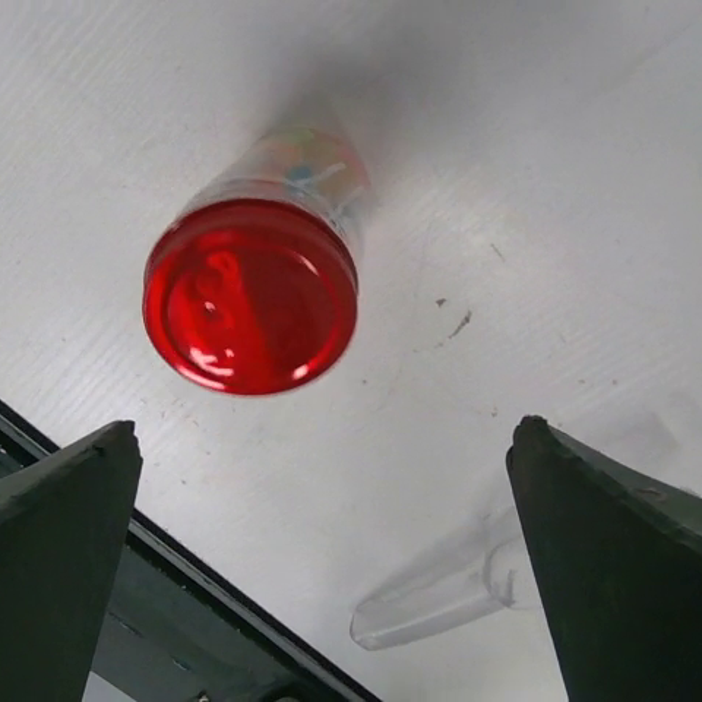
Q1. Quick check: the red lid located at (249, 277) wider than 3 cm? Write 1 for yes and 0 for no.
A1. 1

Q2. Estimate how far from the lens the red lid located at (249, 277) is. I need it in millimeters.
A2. Approx. 175 mm.

